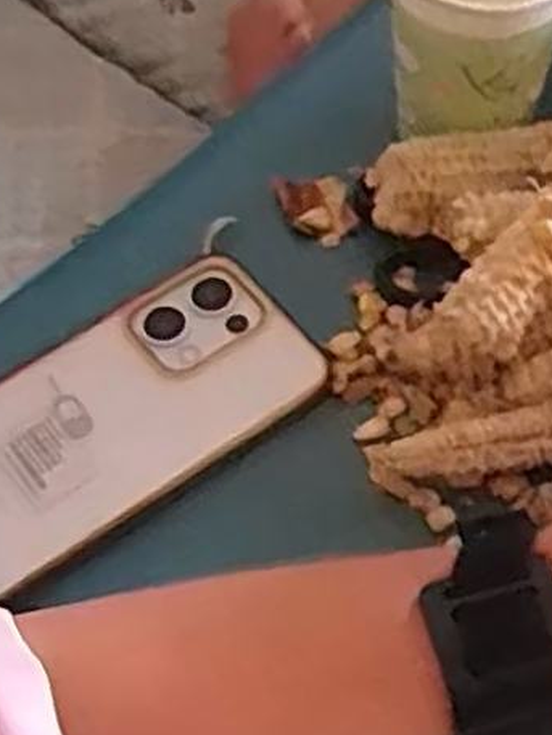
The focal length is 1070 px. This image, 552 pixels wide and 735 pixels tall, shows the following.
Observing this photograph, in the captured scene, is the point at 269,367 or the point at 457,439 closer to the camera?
the point at 457,439

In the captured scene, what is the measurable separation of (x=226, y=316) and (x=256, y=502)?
7.8cm

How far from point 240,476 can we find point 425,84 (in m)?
0.160

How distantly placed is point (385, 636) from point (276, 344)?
164 millimetres

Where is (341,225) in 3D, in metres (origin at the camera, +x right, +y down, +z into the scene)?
(0.027, -0.055, 0.446)

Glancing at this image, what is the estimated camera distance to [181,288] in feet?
1.376

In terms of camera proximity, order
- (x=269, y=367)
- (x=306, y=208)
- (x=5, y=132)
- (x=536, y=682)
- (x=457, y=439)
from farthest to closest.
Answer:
(x=5, y=132) > (x=306, y=208) > (x=269, y=367) > (x=457, y=439) > (x=536, y=682)

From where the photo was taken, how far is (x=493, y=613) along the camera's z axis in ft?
0.874

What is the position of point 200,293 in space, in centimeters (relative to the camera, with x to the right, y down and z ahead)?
(-2.8, -2.7, 42.2)

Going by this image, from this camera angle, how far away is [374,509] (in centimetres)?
37.8

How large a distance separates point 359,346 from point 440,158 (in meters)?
0.075

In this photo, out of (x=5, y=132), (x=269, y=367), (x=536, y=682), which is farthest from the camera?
(x=5, y=132)

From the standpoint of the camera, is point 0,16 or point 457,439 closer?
point 457,439

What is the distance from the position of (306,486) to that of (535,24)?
179 mm

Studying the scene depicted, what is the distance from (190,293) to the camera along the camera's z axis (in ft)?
1.383

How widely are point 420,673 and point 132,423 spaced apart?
16.7 cm

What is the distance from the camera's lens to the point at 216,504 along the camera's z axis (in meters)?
0.374

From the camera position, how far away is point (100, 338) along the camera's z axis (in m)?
0.409

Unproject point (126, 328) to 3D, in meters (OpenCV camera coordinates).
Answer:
(-0.055, -0.013, 0.410)

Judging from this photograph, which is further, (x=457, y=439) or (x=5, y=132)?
(x=5, y=132)

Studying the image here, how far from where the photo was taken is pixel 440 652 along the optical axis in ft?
0.870

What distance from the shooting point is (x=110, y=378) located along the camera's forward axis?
398 millimetres

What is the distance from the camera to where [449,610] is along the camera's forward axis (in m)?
0.269
